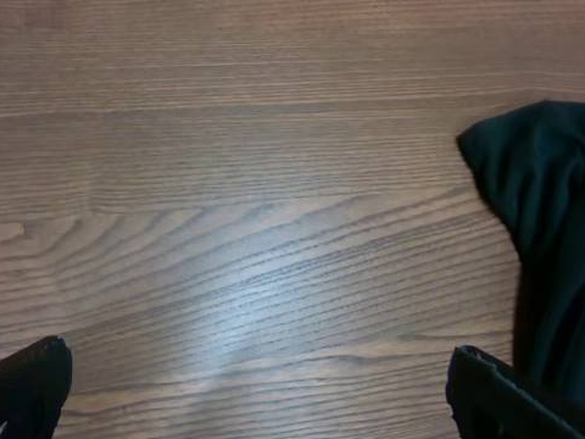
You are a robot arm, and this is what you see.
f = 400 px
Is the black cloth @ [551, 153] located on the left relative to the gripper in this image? no
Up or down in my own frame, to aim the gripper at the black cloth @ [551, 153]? Move down.
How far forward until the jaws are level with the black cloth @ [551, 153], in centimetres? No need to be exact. Roughly 28 centimetres ahead of the tips.
